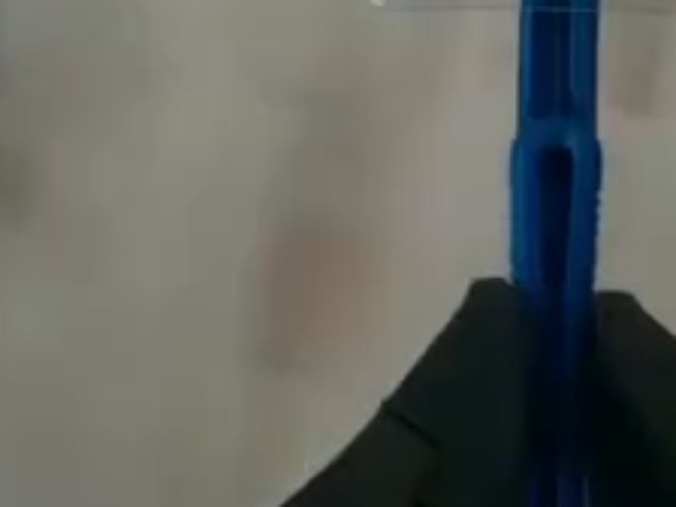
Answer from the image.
nearer to lens (the blue disposable razor seen at (562, 61) / pixel (1, 86)): the blue disposable razor seen at (562, 61)
pixel (653, 478) or pixel (67, 381) in front: pixel (653, 478)
pixel (445, 49) camera range: 18.0cm
pixel (245, 357) z-depth: 19.6cm
depth reading for pixel (137, 61): 20.1cm
range to pixel (70, 73): 20.6cm
